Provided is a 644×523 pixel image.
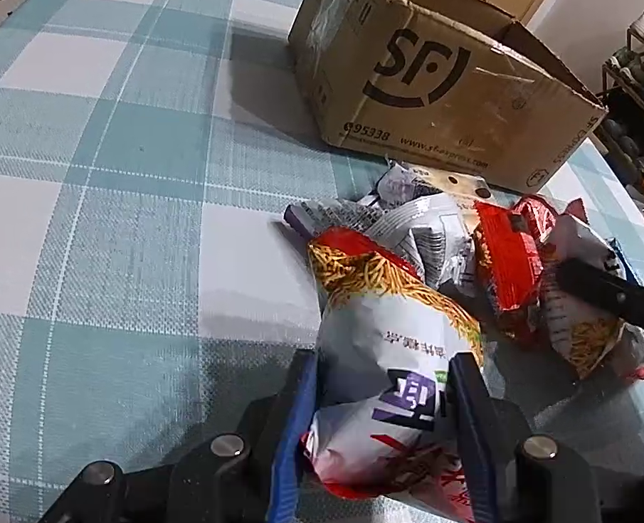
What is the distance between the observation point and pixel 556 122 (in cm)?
26.9

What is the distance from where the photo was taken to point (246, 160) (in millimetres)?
242

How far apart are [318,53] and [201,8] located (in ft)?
0.50

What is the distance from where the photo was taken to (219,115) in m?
0.26

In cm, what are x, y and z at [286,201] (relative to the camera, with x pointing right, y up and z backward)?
(-1.9, 3.2, -23.4)

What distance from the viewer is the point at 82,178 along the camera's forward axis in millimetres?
193

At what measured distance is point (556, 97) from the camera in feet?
0.81

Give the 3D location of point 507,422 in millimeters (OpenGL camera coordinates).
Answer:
(39, -35, -83)

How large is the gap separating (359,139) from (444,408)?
0.20m

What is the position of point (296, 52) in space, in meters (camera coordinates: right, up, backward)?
(-0.024, 0.166, -0.323)

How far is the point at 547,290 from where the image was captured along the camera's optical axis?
0.21 meters

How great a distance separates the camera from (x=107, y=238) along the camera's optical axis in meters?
0.18

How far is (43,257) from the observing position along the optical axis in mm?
162

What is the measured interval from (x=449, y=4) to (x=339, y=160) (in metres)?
0.20

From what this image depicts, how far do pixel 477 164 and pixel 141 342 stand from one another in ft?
0.82

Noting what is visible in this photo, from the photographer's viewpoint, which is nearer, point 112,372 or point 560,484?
point 560,484

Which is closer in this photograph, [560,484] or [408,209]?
[560,484]

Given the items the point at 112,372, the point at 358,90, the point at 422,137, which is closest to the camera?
the point at 112,372

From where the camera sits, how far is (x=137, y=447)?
0.443ft

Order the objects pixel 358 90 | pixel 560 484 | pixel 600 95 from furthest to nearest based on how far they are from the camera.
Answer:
pixel 600 95, pixel 358 90, pixel 560 484

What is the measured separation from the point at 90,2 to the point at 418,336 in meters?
0.38

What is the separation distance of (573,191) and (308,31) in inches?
11.85

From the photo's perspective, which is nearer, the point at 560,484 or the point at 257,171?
the point at 560,484
